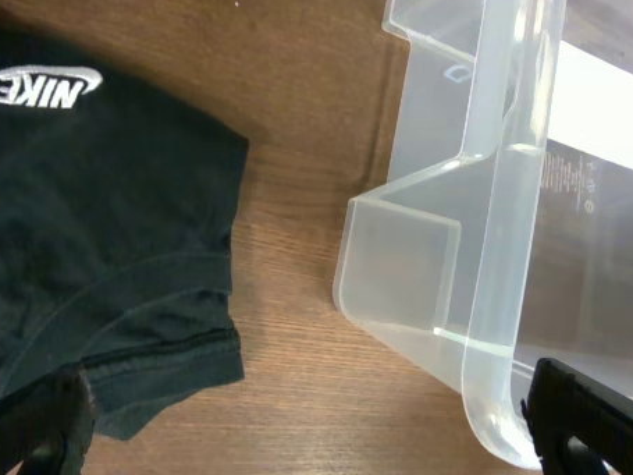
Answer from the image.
Centering the tool tip on the black Nike shirt at <36, 238> calls for a sideways translation of 0.103 metres to the left.
Looking down the gripper's axis, the fingertips are behind the black Nike shirt at <36, 238> by 0.078 metres.
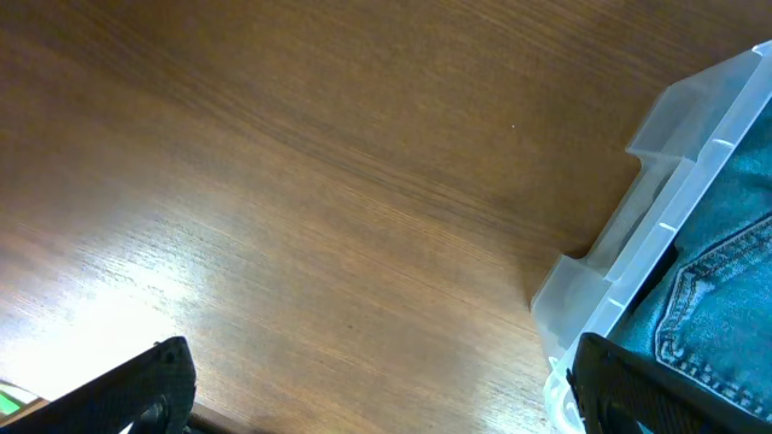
Centering the tool tip on the jeans at <725, 314> calls for a sideways translation of 0.201 metres to the right.
Looking down the gripper's axis, the fingertips are behind the jeans at <725, 314> by 0.111 metres.
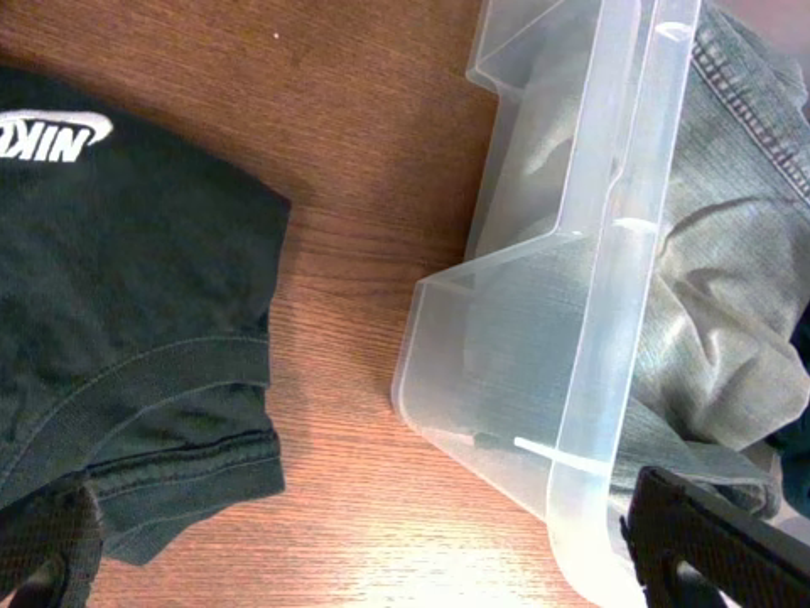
Centering the tool tip on the shirt at <16, 321> calls for a sideways translation of 0.111 metres to the left.
Looking down the gripper's axis, the fingertips are behind the shirt at <16, 321> by 0.080 metres.
